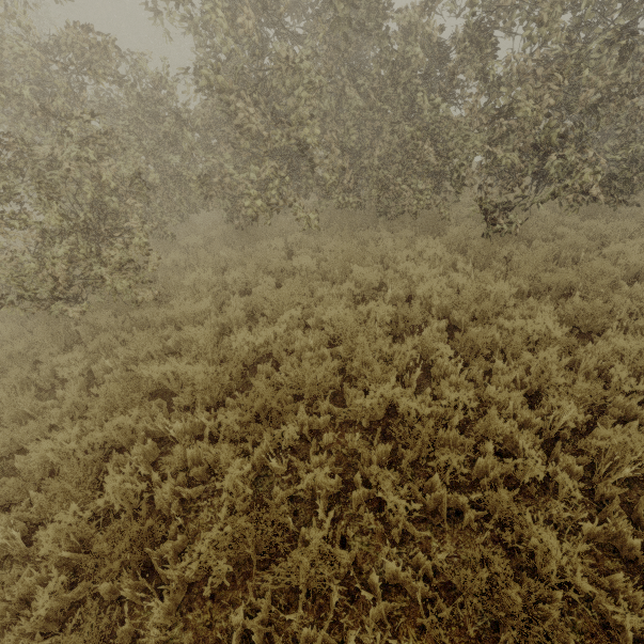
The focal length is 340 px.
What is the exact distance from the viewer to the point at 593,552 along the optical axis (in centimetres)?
331

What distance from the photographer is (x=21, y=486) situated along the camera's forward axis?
430 cm

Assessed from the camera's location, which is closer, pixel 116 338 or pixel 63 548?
pixel 63 548

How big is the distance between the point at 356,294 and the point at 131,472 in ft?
15.7

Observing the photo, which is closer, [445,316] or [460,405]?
[460,405]

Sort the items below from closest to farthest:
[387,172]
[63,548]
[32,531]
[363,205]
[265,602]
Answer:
1. [265,602]
2. [63,548]
3. [32,531]
4. [387,172]
5. [363,205]

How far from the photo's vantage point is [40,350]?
6.17 metres

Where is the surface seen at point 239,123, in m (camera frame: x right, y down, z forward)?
(-1.63, -3.96, 6.87)

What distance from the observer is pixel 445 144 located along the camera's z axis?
792cm

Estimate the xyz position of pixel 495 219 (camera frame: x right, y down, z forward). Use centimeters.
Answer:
(347, -205, 682)

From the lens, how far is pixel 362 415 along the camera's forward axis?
462 centimetres

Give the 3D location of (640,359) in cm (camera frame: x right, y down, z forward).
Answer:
(443, 52, 471)

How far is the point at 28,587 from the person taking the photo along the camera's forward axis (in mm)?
3287

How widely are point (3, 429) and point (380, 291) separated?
6806 millimetres

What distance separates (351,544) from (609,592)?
91.5 inches

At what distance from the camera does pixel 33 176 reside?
18.6 ft

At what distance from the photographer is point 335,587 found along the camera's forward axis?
2974mm

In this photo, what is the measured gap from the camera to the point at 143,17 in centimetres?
2230

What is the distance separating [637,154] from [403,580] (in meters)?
9.99

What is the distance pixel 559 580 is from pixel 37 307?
8047 millimetres

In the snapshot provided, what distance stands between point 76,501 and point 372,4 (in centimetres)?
949

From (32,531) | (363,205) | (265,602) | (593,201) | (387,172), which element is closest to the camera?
(265,602)
